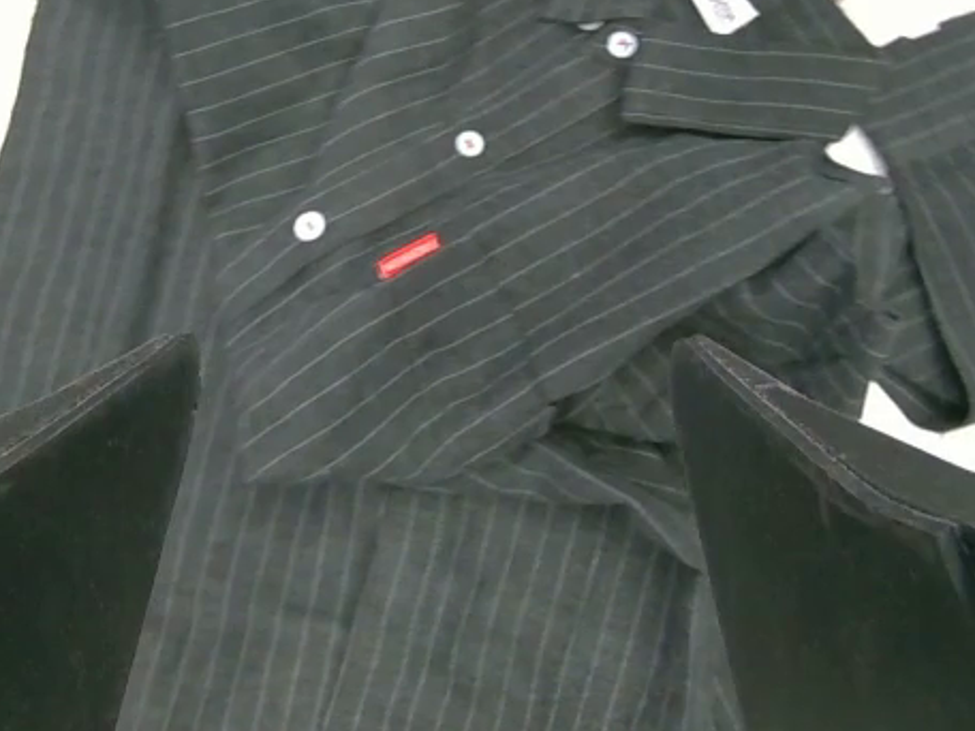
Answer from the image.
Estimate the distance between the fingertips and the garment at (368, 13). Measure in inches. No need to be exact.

10 in.

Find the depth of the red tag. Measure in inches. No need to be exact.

Approximately 12 in.

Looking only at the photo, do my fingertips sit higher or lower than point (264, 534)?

In the photo, the fingertips appear higher than point (264, 534).

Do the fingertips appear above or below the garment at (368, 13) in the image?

In the image, the fingertips are below the garment at (368, 13).

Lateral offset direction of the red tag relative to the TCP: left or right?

Pretty sure it's left.

